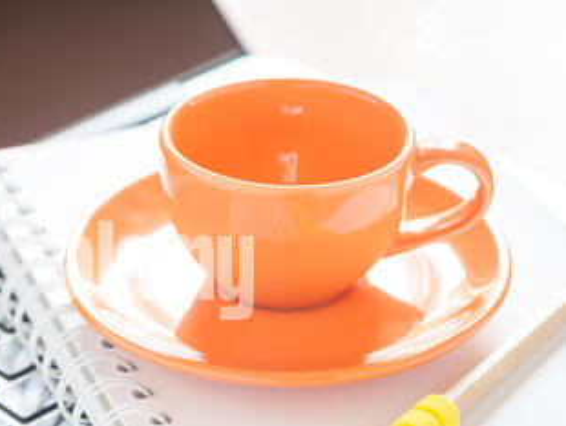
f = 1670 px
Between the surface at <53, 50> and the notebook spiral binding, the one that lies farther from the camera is the surface at <53, 50>.
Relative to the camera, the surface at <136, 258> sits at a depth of 55.3 centimeters.
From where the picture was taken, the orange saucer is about 51.5 centimeters away.
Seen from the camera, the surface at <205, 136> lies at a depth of 54.5 centimeters.
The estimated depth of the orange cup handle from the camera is 52.9 centimeters.
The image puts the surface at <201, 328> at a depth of 51.9 centimeters.
